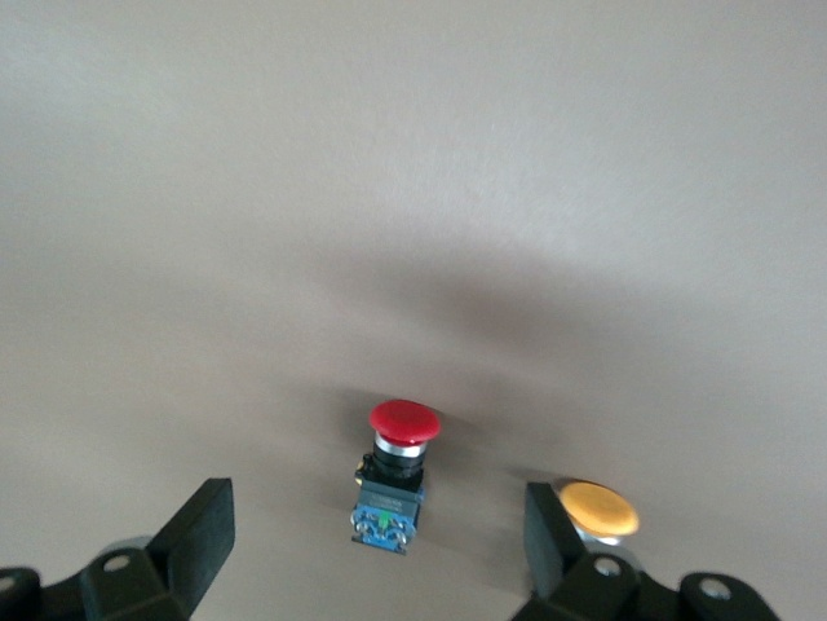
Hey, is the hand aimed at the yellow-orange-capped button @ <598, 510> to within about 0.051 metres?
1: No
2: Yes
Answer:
1
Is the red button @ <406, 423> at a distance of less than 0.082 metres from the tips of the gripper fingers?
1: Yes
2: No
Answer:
2
